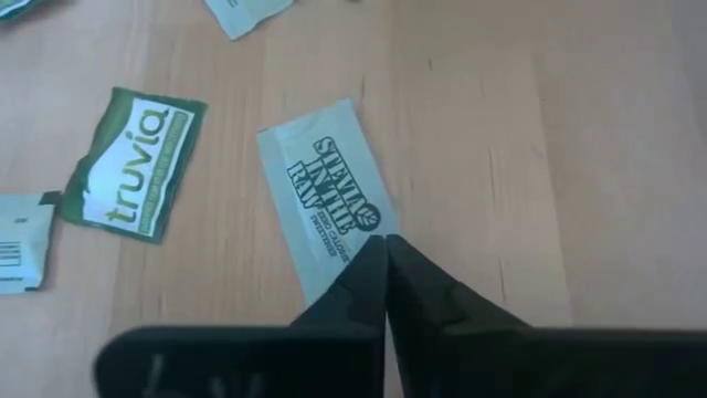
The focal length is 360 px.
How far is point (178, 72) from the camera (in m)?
0.111
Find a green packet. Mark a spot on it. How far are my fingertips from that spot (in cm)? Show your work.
Where the fingertips would meet: pixel (388, 259), depth ~ 10.9 cm
Green packet: pixel (124, 182), depth ~ 10.5 cm
Ahead = object depth - fingertip depth = 10.5 - 10.9 = -0.4 cm
Right of the fingertips ~ -7.9 cm
Down from the fingertips ~ -2.3 cm
Total distance = sqrt(ahead**2 + right**2 + down**2) = sqrt((-0.4)**2 + (-7.9)**2 + (-2.3)**2) = 8.2 cm
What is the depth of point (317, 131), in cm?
10.1
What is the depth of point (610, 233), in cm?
8.9
